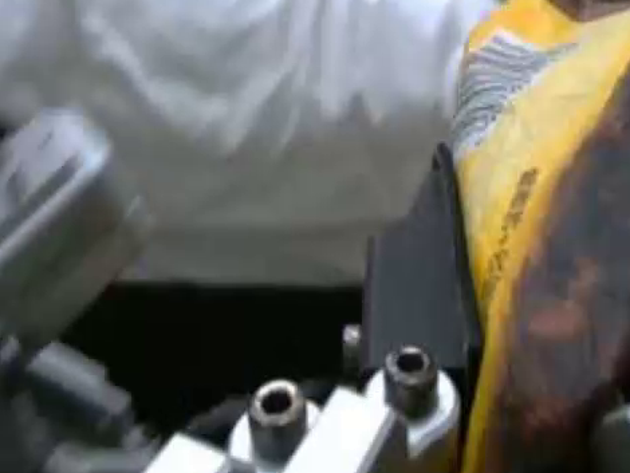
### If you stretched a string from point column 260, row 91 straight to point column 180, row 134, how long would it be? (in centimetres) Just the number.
6.5

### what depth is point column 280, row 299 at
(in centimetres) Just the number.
60.3

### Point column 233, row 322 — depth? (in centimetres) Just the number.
60.5

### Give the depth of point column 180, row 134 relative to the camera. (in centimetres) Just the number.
50.7

